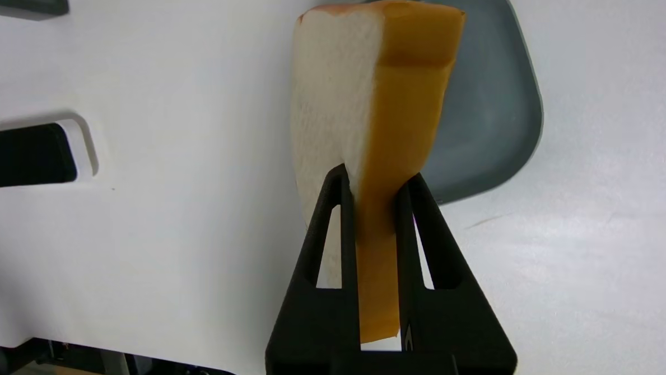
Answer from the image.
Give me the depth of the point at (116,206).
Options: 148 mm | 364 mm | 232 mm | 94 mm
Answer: 364 mm
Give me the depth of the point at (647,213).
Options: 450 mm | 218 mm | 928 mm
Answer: 218 mm
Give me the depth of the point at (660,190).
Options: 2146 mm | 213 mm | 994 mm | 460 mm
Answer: 213 mm
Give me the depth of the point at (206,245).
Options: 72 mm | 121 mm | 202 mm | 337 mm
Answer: 337 mm
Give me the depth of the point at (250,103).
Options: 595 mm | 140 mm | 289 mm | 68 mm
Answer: 289 mm
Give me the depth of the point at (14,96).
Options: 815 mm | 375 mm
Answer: 375 mm
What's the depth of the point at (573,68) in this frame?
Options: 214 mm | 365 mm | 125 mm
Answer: 214 mm
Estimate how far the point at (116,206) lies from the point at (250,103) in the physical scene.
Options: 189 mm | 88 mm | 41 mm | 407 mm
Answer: 189 mm
